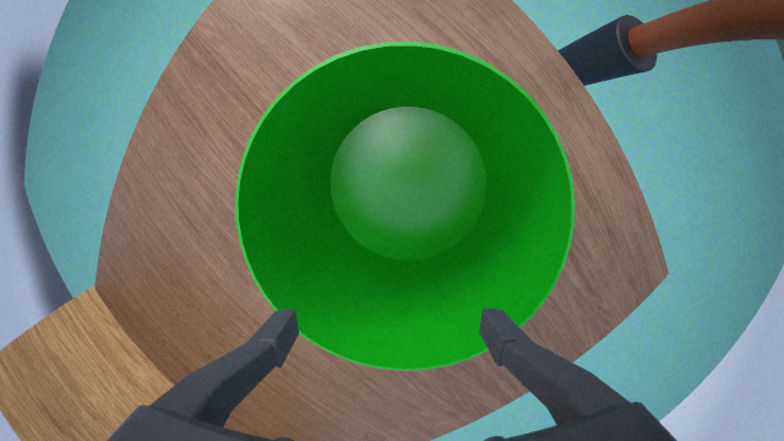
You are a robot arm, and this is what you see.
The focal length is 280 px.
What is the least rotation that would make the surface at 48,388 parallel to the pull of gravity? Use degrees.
0 deg
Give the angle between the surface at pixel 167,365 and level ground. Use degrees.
0 deg
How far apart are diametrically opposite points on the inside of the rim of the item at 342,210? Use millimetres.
228 mm
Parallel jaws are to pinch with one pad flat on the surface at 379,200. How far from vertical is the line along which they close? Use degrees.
0 deg
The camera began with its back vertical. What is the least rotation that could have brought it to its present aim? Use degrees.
73 deg
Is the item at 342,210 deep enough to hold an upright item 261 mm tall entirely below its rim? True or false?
False
